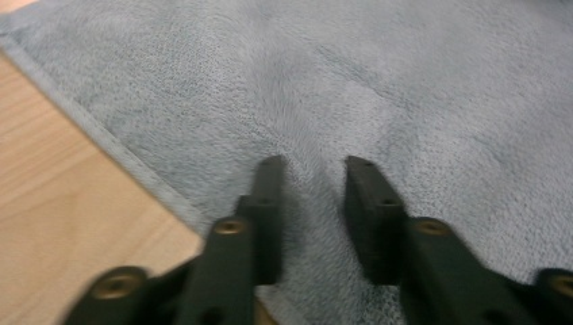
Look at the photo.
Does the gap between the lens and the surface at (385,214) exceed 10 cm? no
